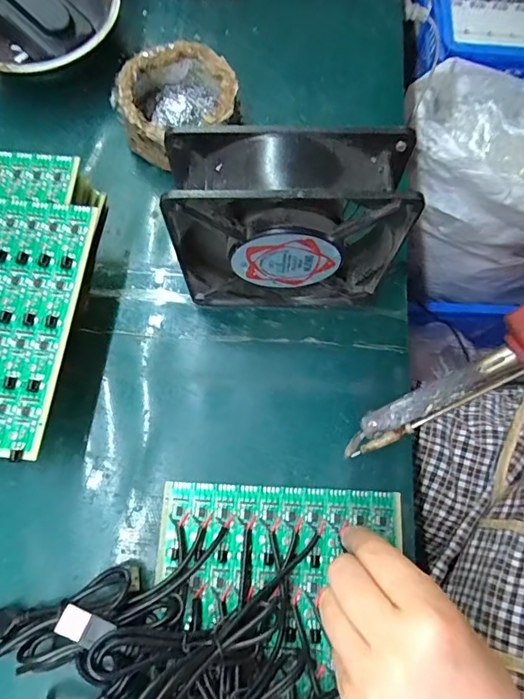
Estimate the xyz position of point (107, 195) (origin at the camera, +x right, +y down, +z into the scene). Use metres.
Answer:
(-0.114, -0.114, 0.336)

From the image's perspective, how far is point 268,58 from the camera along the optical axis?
0.366 m

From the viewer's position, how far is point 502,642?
0.296 meters

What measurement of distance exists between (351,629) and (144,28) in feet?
1.455

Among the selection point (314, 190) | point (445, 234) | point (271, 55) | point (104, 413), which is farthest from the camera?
point (445, 234)

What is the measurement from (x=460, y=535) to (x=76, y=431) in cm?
30.8

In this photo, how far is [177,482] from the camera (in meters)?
0.278

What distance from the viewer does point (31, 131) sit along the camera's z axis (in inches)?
13.70

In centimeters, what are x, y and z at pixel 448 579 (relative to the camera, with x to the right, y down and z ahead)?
(15.0, 18.5, 36.5)

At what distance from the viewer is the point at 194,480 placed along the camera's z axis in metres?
0.278

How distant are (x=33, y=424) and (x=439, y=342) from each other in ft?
2.649

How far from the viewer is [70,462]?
282mm

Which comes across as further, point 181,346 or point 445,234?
point 445,234

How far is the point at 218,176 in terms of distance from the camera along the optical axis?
0.216 meters

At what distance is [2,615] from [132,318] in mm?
185

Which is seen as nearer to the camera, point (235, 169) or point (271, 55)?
point (235, 169)

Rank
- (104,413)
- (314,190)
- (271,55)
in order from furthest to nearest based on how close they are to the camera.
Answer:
(271,55), (104,413), (314,190)

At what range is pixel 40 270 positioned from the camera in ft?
0.886

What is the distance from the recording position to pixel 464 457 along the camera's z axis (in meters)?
0.384

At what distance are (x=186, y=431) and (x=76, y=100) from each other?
0.894 feet

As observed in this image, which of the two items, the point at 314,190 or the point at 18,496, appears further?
the point at 18,496

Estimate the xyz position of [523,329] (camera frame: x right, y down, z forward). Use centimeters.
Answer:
(11.9, -0.9, 20.6)

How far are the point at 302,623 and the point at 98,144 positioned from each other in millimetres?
349
